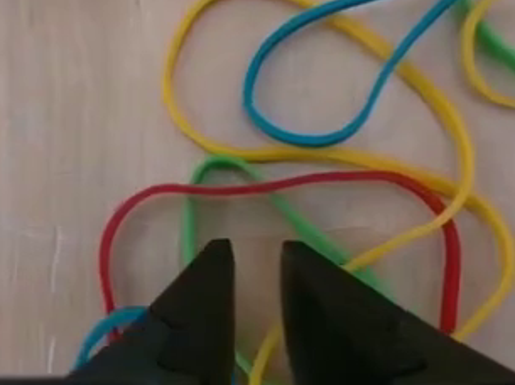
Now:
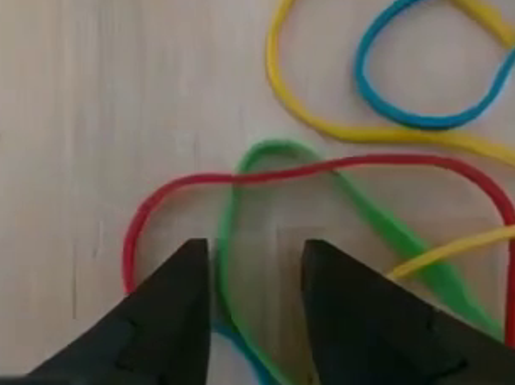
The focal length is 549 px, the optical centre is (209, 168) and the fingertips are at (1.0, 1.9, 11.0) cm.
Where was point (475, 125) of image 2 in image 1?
[353, 141]
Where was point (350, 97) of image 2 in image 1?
[239, 120]
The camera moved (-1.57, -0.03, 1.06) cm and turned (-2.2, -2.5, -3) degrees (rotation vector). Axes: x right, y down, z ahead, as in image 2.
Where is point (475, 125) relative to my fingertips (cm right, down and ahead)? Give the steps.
Same point in image 1: (353, 141)
Lens distortion: small
Without the rotation = (353, 141) rotated by (2.2, 2.5, 3) degrees = (381, 128)
Disparity in x = 381 − 475 = -94 px
Pixels from centre = 381 − 209 = 172 px
Depth = (focal length × move right − pixels from centre × move ahead) ÷ disparity = (549 × (-1.57) − 172 × 1.06) ÷ (-94) = (-861.93 − 182.32) ÷ (-94) = -1044.25 ÷ (-94) = 11.1 cm
Right of the camera = (x − centre x) × depth ÷ focal length = (475 − 209) × 11.1 ÷ 549 = 5.4 cm
Down from the camera = (y − centre y) × depth ÷ focal length = (125 − 168) × 11.1 ÷ 549 = -0.9 cm
Offset = (right, down, depth) − fingertips = (5.4, -0.9, 11.1) − (1.0, 1.9, 11.0) = (4.4, -2.8, 0.1) cm
Is that point where the fingertips would close? no
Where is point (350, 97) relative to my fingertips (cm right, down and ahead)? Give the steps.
Same point in image 1: (239, 120)
Lens distortion: small
Without the rotation = (239, 120) rotated by (2.2, 2.5, 3) degrees = (266, 101)
Disparity in x = 266 − 350 = -84 px
Pixels from centre = 266 − 209 = 57 px
Depth = (focal length × move right − pixels from centre × move ahead) ÷ disparity = (549 × (-1.57) − 57 × 1.06) ÷ (-84) = (-861.93 − 60.42) ÷ (-84) = -922.35 ÷ (-84) = 11.0 cm
Right of the camera = (x − centre x) × depth ÷ focal length = (350 − 209) × 11.0 ÷ 549 = 2.8 cm
Down from the camera = (y − centre y) × depth ÷ focal length = (97 − 168) × 11.0 ÷ 549 = -1.4 cm
Offset = (right, down, depth) − fingertips = (2.8, -1.4, 11.0) − (1.0, 1.9, 11.0) = (1.8, -3.3, 0.0) cm
Is that point where the fingertips would close? no
